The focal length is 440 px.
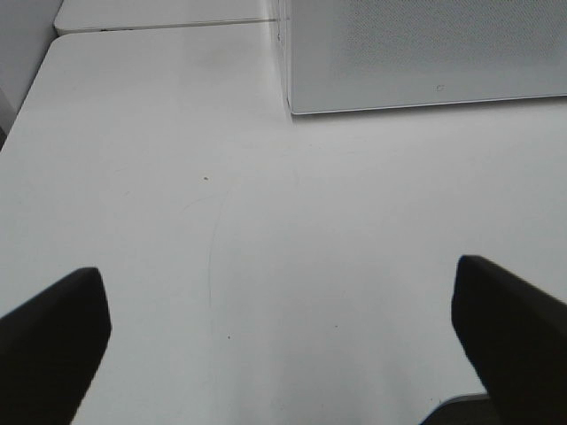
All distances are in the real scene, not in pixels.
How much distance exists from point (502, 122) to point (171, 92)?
16.75 inches

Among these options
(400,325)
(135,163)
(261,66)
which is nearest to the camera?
(400,325)

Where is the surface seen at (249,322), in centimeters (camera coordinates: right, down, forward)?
(-2.8, 11.3, 38.2)

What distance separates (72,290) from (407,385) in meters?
0.312

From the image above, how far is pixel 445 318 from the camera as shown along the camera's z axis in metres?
0.380

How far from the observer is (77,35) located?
0.692 m

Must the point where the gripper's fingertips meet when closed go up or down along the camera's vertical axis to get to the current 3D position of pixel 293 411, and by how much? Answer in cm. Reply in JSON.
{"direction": "down", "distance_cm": 13.4}

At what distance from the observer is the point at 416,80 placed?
509 millimetres

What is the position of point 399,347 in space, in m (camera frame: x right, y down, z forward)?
(0.097, 0.128, 0.365)

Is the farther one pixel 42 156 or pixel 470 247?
pixel 42 156

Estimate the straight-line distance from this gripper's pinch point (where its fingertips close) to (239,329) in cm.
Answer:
27.4

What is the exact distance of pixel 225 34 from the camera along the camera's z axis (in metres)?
0.685

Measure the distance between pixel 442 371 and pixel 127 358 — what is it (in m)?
0.257

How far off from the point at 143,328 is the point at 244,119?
0.283 meters

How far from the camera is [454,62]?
49.5cm

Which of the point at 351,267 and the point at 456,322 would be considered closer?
the point at 456,322

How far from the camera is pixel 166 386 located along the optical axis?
13.77 inches

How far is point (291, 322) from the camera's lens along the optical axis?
0.381m

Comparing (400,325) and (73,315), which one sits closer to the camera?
(73,315)

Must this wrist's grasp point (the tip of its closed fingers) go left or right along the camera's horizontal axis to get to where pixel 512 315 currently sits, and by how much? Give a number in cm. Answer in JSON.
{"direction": "right", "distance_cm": 5.0}

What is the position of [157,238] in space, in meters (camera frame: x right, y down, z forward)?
(-0.125, 0.046, 0.441)

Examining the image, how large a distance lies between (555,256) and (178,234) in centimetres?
36.5

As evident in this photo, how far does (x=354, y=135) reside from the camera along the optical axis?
531mm

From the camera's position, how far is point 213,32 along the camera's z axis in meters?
0.692

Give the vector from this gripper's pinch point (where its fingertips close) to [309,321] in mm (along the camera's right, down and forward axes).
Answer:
(24, 80, 260)

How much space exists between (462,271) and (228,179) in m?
0.391

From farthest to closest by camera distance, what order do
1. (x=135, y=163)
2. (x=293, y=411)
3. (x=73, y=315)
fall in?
1. (x=135, y=163)
2. (x=293, y=411)
3. (x=73, y=315)
